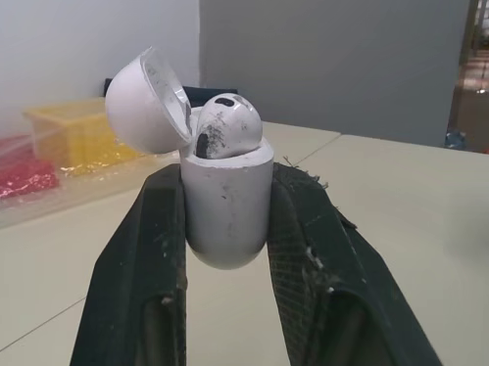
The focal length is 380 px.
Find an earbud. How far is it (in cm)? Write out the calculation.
Location: (229, 122)
Edges: (197, 126), (262, 126)
Apparent span = 262 - 197 = 65 px
Actual span: about 1.4 cm
Depth = focal length * actual span / apparent span = 380 * 1.4 / 65 = 8.2 cm
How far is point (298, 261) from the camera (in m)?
0.066
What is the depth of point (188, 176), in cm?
8.0
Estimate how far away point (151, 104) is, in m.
0.075
